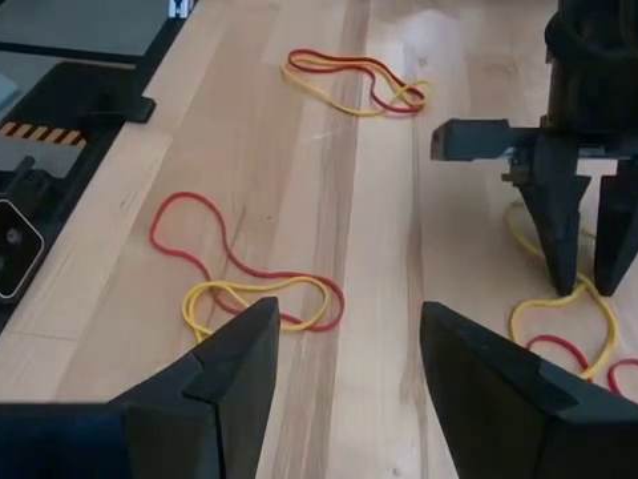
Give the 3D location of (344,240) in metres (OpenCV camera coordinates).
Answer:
(0.016, 0.000, 0.276)

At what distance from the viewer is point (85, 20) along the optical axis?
2.08 m

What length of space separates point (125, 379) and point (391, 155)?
0.755ft

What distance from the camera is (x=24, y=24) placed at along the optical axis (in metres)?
2.04

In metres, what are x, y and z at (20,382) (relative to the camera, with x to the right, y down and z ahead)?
(-0.153, 0.073, 0.217)

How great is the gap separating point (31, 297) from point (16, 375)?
0.05 meters

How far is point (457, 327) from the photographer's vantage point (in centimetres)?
8.8

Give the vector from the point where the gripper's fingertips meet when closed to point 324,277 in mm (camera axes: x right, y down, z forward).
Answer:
(-6, 4, 150)

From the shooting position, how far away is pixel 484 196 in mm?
303

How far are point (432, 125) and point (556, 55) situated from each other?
0.12 meters

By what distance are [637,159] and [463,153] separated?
0.312 ft

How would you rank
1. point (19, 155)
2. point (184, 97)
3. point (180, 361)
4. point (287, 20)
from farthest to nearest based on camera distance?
point (19, 155) → point (287, 20) → point (184, 97) → point (180, 361)

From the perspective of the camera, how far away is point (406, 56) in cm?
40.7

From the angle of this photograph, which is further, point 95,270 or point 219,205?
point 219,205

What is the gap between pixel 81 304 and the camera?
0.24 meters

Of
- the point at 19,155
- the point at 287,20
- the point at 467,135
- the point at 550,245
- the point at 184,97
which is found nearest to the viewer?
the point at 467,135

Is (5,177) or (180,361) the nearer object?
(180,361)

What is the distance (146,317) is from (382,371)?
13.3cm

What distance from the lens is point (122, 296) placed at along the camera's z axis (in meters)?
0.25

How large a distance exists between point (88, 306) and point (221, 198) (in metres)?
0.11

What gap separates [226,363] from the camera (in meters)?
0.07

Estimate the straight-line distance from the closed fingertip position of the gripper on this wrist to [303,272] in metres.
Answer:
0.15

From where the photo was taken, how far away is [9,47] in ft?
6.29

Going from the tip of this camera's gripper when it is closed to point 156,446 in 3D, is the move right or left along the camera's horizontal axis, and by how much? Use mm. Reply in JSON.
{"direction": "left", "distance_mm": 24}

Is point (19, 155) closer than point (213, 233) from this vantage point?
No

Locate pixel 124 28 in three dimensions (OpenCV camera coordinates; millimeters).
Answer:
(-931, -1007, 2042)

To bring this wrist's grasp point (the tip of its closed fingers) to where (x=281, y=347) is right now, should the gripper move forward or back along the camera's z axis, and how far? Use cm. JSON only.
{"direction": "forward", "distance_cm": 12.3}
